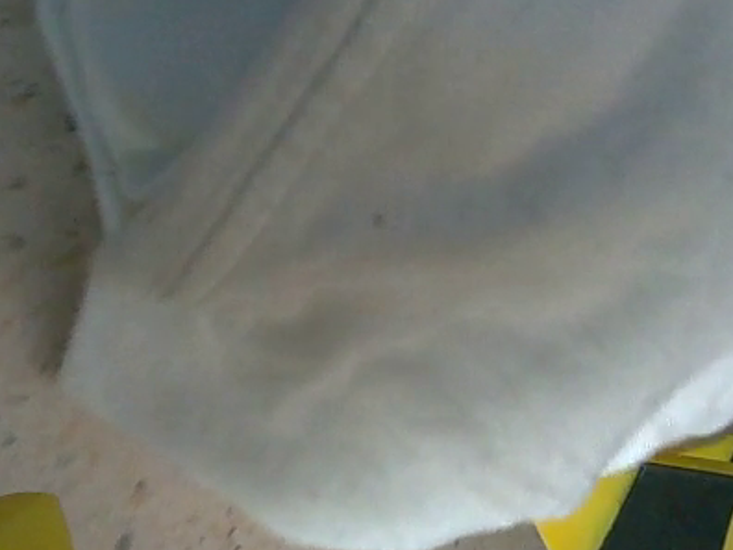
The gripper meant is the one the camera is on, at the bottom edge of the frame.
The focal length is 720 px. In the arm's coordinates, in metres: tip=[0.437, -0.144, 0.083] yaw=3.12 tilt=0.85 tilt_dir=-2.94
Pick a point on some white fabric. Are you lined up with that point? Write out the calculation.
White fabric: at (519, 149)
Where the gripper would land if it went straight down: (229, 434)
Offset right in the picture ≈ 0.020 m
Offset up in the picture ≈ 0.047 m
Picture right, in the arm's axes = (cos(yaw), sin(yaw)) = (cos(3.12), sin(3.12)) = (-1.000, 0.022)
Picture up, in the arm's axes = (-sin(yaw), cos(yaw)) = (-0.022, -1.000)
Move = offset right × picture right + offset up × picture up = 0.020 × (-1.000, 0.022) + 0.047 × (-0.022, -1.000) = (-0.021, -0.047) m
Target = tip + move = (0.437, -0.144) + (-0.021, -0.047) = (0.416, -0.191) m
Distance to move = √((-0.021)² + (-0.047)²) = 0.051 m
Lined up (within 0.02 m)? 0.051 ≥ 0.02, so no
